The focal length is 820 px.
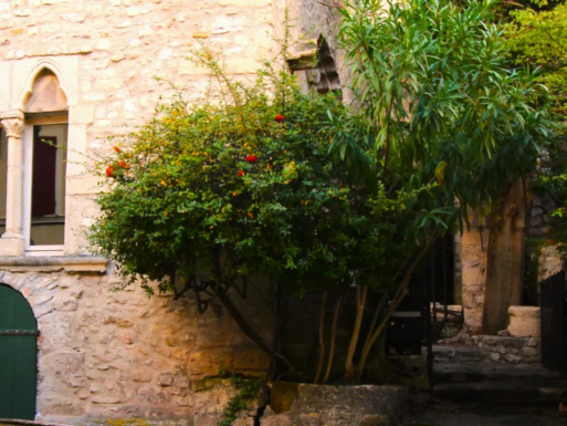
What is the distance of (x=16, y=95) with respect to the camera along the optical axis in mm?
8493

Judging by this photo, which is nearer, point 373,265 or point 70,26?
point 373,265

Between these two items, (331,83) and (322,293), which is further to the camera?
(331,83)

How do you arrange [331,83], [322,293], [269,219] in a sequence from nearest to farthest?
[269,219]
[322,293]
[331,83]

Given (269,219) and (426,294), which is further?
(426,294)

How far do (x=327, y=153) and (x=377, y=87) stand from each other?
638 millimetres

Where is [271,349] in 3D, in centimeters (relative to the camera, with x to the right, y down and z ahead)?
(-12, 125, 748)

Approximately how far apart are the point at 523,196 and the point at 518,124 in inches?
254

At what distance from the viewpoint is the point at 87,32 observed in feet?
28.1

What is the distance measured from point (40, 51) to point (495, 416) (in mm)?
5852

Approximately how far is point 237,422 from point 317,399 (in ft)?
3.21

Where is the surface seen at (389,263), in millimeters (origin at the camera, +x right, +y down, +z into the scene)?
(868, 432, 7026)

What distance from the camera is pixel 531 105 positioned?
733 centimetres

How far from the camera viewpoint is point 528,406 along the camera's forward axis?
824cm

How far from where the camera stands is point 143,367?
7.95 metres

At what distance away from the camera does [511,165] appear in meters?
7.13

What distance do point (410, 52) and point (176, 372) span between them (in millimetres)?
3668

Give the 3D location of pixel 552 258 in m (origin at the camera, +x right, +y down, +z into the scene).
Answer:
(4.25, 0.75, 13.90)

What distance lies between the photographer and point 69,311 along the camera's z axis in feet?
26.5

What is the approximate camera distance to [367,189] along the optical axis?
23.1 ft

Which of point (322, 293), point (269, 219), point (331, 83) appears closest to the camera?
point (269, 219)

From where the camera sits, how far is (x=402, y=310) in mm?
9096

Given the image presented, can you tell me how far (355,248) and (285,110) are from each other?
4.44ft
